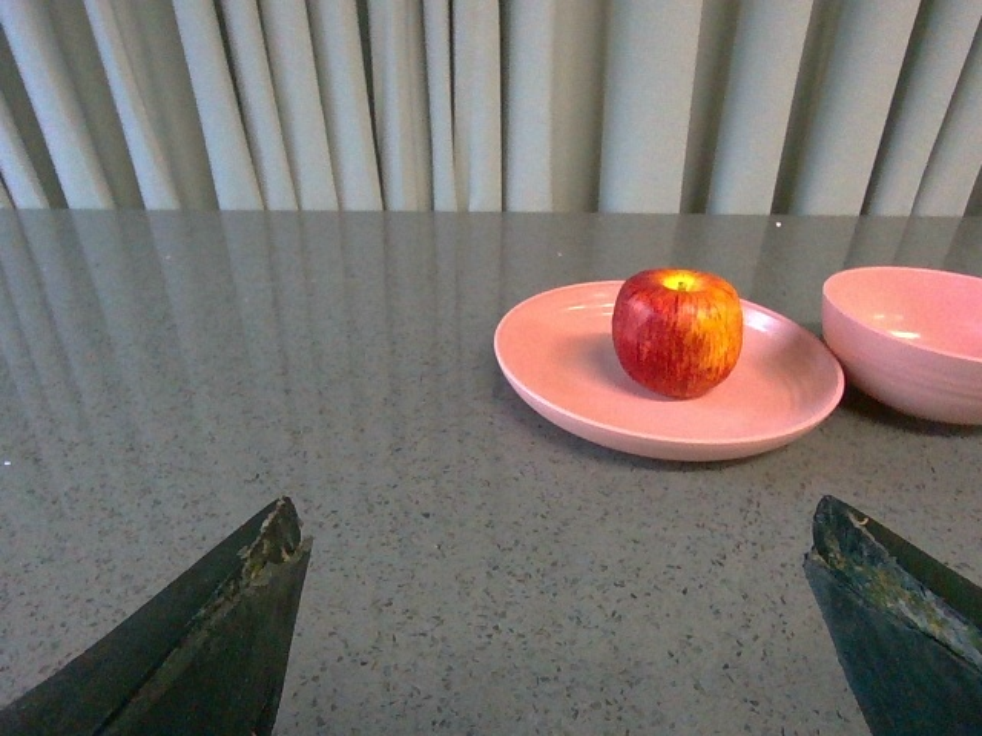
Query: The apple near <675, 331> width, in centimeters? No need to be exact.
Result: About 7 cm.
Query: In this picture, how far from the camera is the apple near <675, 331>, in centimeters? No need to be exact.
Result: The camera is 31 cm from the apple near <675, 331>.
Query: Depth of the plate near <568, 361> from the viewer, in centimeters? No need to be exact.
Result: 38 cm, roughly.
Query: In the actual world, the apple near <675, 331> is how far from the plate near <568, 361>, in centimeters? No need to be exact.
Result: Straight line: 8 cm.
